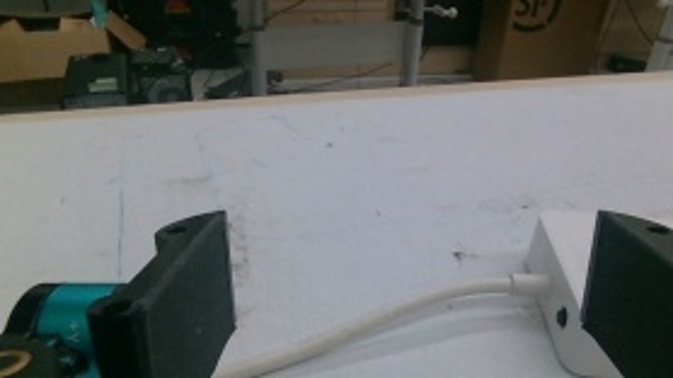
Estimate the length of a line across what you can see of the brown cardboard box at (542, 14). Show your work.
Physical span ≈ 60.9 cm
Edges: (485, 14), (604, 14)
Span in pixels = 604 − 485 = 119 px
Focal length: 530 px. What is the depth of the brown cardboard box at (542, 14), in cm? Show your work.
Distance from the camera = focal length × physical span ÷ span in pixels = 530 × 60.9 ÷ 119 = 271.2 cm
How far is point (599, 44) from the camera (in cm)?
274.5
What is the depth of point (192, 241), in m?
0.090
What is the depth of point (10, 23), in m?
2.219
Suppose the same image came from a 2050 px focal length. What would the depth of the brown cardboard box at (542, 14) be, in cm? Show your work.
Distance from the camera = focal length × physical span ÷ span in pixels = 2050 × 60.9 ÷ 119 = 1049.1 cm
